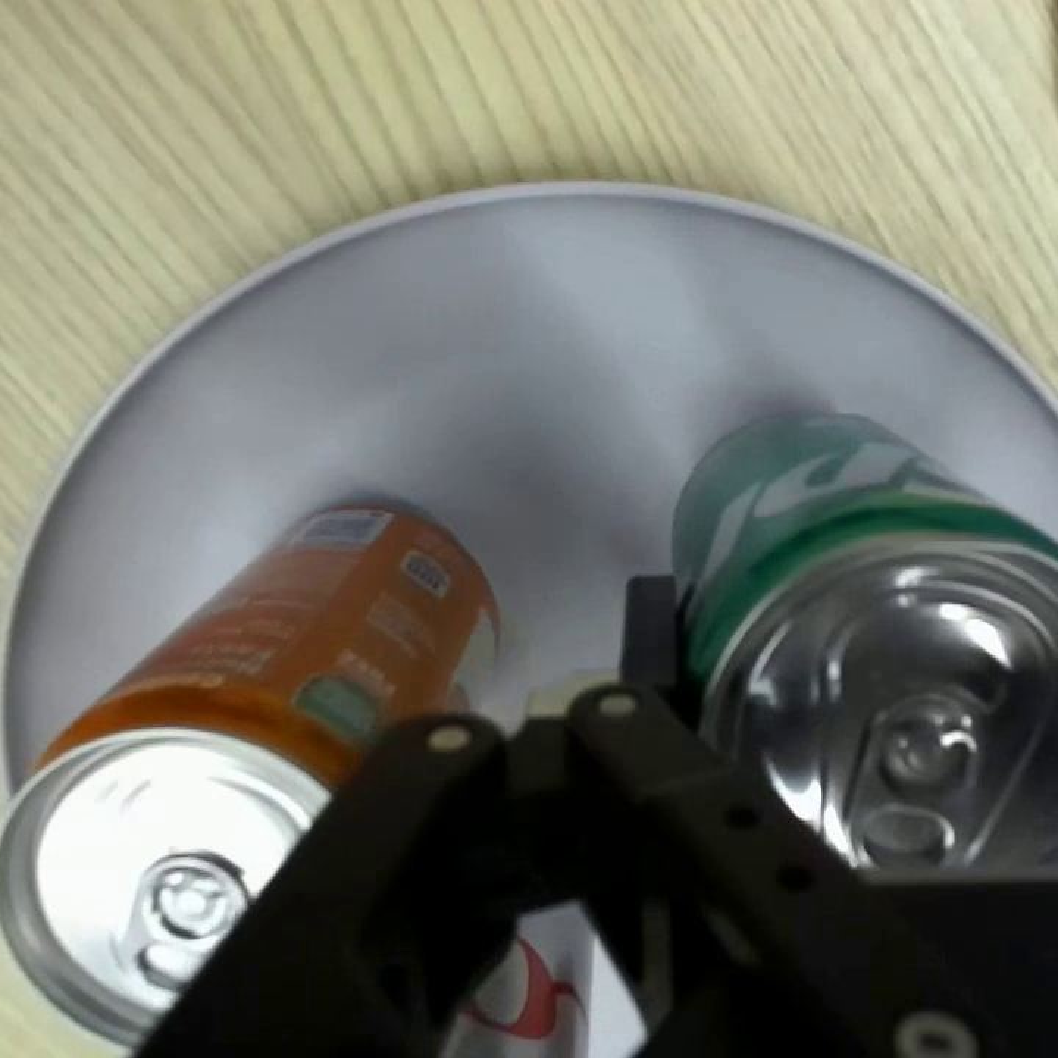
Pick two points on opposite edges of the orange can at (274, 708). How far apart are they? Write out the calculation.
True size ≈ 10.9 cm
Edge pixels: (20, 964), (448, 534)
Apparent size = √((448 − 20)² + (964 − 534)²) = 607 px
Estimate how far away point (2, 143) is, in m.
0.215
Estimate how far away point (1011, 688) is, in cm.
13.6
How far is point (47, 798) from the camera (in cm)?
14.4
